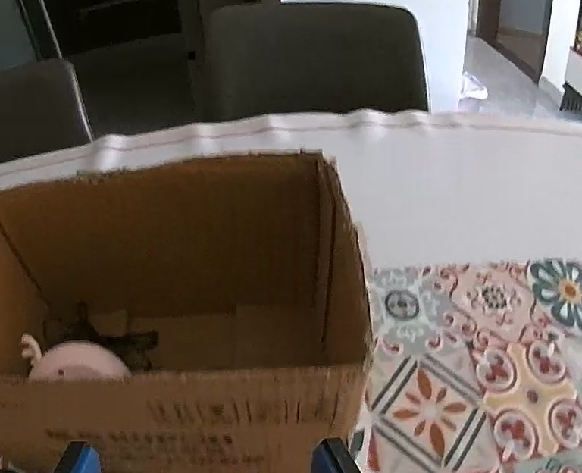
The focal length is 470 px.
Input: What's the range from the camera to point (415, 145)?
[a] 12.6 inches [b] 41.7 inches [c] 22.9 inches
Output: [c] 22.9 inches
Input: Is point (155, 23) or point (427, 223) the nearer one?
[a] point (155, 23) [b] point (427, 223)
Output: [b] point (427, 223)
Input: Determine whether point (486, 163) is positioned at a distance of less than 50 inches from the camera.
[a] No [b] Yes
Output: [b] Yes
